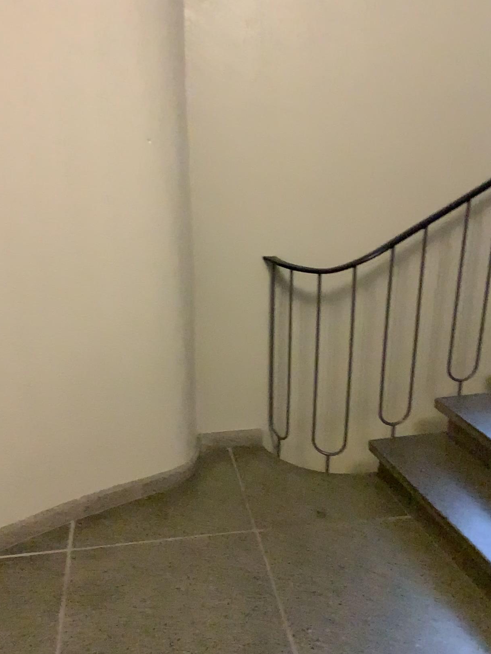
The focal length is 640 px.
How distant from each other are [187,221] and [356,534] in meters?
1.41

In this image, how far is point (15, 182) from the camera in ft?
6.62

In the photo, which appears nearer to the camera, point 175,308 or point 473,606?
point 473,606

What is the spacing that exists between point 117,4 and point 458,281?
1.90m

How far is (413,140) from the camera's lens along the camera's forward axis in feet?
9.02

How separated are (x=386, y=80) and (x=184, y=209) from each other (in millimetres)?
996

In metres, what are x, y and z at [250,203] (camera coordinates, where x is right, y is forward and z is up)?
(0.02, 2.70, 0.53)

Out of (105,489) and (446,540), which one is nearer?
(446,540)

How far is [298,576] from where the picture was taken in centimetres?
215

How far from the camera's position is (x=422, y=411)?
3.20m

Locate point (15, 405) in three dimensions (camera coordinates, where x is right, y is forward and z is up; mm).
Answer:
(-799, 2210, -271)

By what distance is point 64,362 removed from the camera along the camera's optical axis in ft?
7.51

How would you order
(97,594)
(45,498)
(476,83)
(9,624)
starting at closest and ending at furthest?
(9,624), (97,594), (45,498), (476,83)

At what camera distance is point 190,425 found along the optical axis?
114 inches

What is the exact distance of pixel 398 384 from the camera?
311 centimetres

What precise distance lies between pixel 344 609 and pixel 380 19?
7.26 feet

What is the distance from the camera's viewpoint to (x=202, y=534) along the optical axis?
236cm

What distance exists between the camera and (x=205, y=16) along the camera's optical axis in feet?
7.99

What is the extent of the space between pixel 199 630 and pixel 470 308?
6.37ft

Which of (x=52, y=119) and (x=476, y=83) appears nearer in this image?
(x=52, y=119)

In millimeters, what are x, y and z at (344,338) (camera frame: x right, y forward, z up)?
(459, 2971, -55)

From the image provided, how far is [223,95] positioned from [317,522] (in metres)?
1.72

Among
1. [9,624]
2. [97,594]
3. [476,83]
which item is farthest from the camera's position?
[476,83]
